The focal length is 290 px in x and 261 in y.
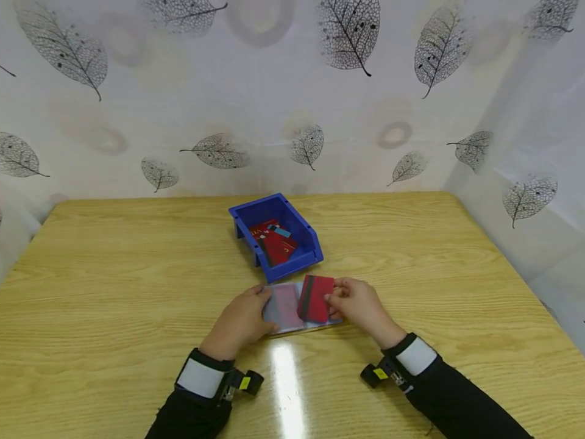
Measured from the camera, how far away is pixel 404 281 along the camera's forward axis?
56.9 centimetres

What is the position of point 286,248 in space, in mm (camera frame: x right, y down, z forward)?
(-12, 68, 598)

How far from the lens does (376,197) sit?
2.439 ft

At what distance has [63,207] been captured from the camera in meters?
0.66

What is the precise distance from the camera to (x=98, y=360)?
0.43 m

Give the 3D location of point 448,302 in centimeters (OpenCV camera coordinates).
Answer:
(29.0, 17.3, 54.5)

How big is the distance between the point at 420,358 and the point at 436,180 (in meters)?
0.52

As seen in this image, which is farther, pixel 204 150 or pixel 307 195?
pixel 307 195

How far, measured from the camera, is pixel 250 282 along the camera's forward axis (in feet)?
1.79

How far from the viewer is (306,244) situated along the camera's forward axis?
1.899ft

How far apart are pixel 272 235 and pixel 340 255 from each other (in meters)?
0.15

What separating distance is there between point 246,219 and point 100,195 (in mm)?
360

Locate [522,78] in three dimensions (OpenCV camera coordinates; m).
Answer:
(0.413, -0.281, 0.529)

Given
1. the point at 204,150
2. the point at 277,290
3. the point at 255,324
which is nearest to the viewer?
the point at 255,324

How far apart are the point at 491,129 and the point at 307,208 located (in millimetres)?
434

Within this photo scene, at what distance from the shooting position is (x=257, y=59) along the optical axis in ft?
1.50

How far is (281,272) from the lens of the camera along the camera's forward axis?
0.52 metres

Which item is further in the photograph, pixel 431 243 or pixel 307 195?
pixel 307 195

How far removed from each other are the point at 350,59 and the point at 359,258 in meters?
0.40

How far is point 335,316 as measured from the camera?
0.49m

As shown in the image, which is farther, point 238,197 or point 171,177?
point 238,197

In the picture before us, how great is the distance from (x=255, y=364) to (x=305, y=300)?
13.6 cm

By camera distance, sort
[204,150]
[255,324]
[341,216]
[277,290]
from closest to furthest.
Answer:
[255,324], [277,290], [204,150], [341,216]
